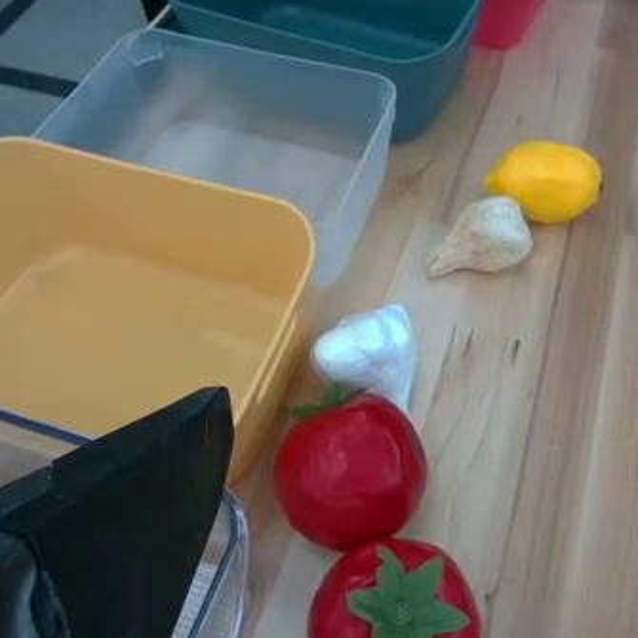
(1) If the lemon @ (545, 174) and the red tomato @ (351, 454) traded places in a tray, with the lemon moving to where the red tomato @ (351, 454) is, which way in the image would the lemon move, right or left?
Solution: Left
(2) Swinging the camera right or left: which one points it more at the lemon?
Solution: Right
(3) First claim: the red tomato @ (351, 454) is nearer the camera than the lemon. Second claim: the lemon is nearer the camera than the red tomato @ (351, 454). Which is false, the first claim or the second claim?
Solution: The second claim
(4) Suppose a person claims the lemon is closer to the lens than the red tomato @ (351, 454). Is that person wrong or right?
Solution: Wrong
